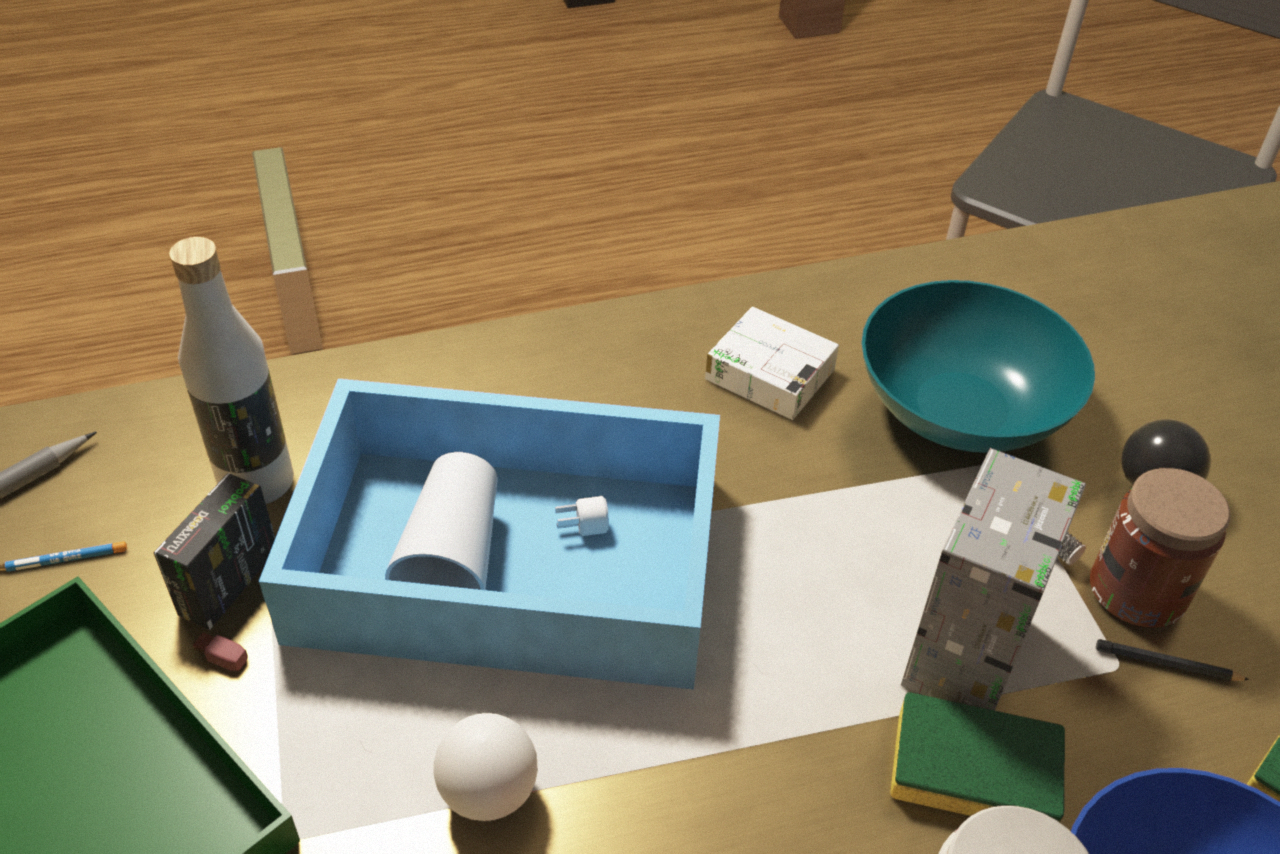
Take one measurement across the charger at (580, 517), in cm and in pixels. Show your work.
Actual span ≈ 3.9 cm
Endpoints: (557, 520), (608, 514)
Span in the image = √((608 − 557)² + (520 − 514)²) = 51 px
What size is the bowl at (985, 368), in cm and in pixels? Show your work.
Actual span ≈ 19.1 cm
Endpoints: (862, 338), (1089, 395)
Span in the image = √((1089 − 862)² + (395 − 338)²) = 234 px
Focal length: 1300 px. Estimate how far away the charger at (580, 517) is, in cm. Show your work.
Depth = focal length × actual span / span in the image = 1300 × 3.9 / 51 = 99.4 cm
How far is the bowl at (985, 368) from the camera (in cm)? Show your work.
Depth = focal length × actual span / span in the image = 1300 × 19.1 / 234 = 106.1 cm
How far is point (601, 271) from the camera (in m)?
2.700
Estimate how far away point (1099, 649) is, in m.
0.945
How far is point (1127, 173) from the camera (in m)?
2.194
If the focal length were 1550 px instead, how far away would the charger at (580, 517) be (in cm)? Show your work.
Depth = focal length × actual span / span in the image = 1550 × 3.9 / 51 = 118.5 cm
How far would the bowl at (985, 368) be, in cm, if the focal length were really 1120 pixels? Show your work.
Depth = focal length × actual span / span in the image = 1120 × 19.1 / 234 = 91.4 cm
